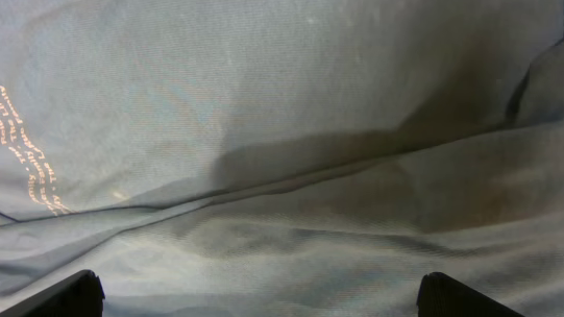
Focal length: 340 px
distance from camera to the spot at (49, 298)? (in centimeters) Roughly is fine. 7 centimetres
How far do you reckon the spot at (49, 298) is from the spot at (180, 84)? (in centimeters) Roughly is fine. 10 centimetres
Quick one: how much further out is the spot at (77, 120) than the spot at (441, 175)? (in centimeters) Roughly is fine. 4 centimetres
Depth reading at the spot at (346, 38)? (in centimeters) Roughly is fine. 12 centimetres
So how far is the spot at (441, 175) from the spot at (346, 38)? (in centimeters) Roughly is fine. 6 centimetres
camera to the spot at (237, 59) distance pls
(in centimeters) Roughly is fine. 13 centimetres
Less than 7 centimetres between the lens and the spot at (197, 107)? nope
